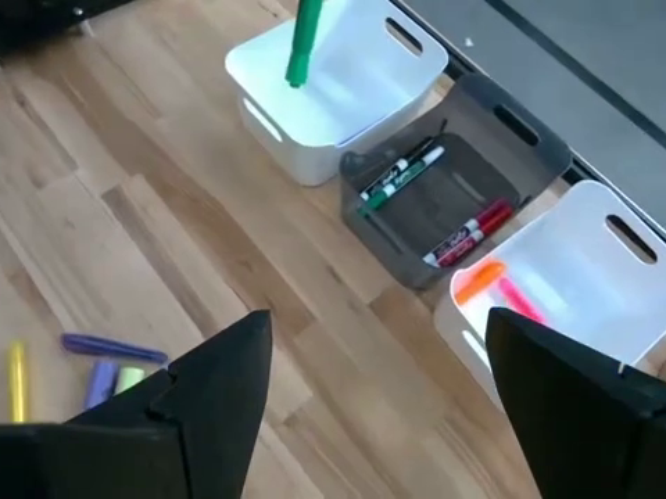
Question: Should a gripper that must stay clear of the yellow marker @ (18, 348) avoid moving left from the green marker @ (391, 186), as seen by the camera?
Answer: yes

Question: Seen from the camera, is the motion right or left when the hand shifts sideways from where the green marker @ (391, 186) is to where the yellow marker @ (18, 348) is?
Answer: left

